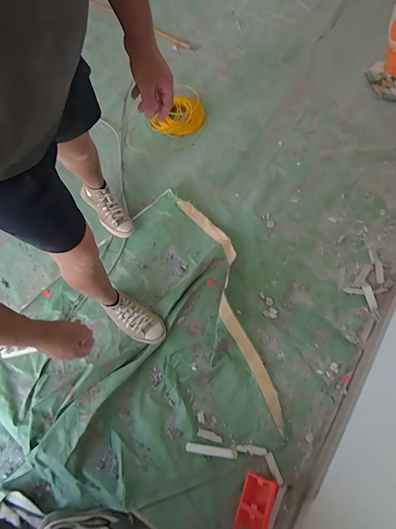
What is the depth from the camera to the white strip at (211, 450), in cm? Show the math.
Opposite edges: (185, 447), (237, 454)
Real span across the view ≈ 16.4 cm
Span in pixels = √((237 − 185)² + (454 − 447)²) = 52 px
Focal length ≈ 330 px
Distance = focal length × real span ÷ span in pixels = 330 × 16.4 ÷ 52 = 104.1 cm
